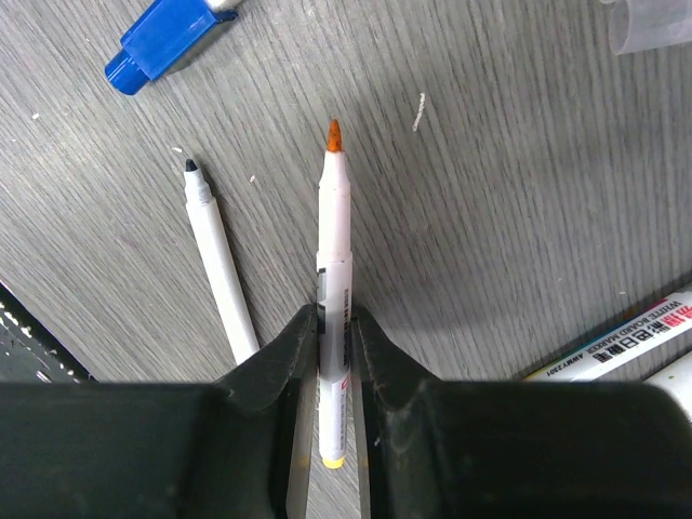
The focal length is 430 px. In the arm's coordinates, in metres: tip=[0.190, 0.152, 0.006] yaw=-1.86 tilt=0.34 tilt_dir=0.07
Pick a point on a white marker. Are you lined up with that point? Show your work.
White marker: at (202, 208)
Where the gripper would land: (334, 315)
Error right in the picture ≈ -0.038 m
Error up in the picture ≈ 0.042 m
Picture right, in the arm's axes = (cos(yaw), sin(yaw)) = (cos(-1.86), sin(-1.86)) = (-0.285, -0.958)
Picture up, in the arm's axes = (-sin(yaw), cos(yaw)) = (0.958, -0.285)
Move = error right × picture right + error up × picture up = -0.038 × (-0.285, -0.958) + 0.042 × (0.958, -0.285) = (0.051, 0.024) m
Goal = tip + move = (0.190, 0.152) + (0.051, 0.024) = (0.241, 0.176) m
Distance to move = √(0.051² + 0.024²) = 0.056 m
Lined up (within 0.02 m)? 0.056 ≥ 0.02, so no
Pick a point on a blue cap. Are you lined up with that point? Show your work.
Blue cap: at (171, 26)
Where the gripper would land: (334, 315)
Error right in the picture ≈ -0.033 m
Error up in the picture ≈ 0.090 m
Picture right, in the arm's axes = (cos(yaw), sin(yaw)) = (cos(-1.86), sin(-1.86)) = (-0.285, -0.958)
Picture up, in the arm's axes = (-sin(yaw), cos(yaw)) = (0.958, -0.285)
Move = error right × picture right + error up × picture up = -0.033 × (-0.285, -0.958) + 0.090 × (0.958, -0.285) = (0.096, 0.006) m
Goal = tip + move = (0.190, 0.152) + (0.096, 0.006) = (0.286, 0.158) m
Distance to move = √(0.096² + 0.006²) = 0.096 m
Lined up (within 0.02 m)? 0.096 ≥ 0.02, so no
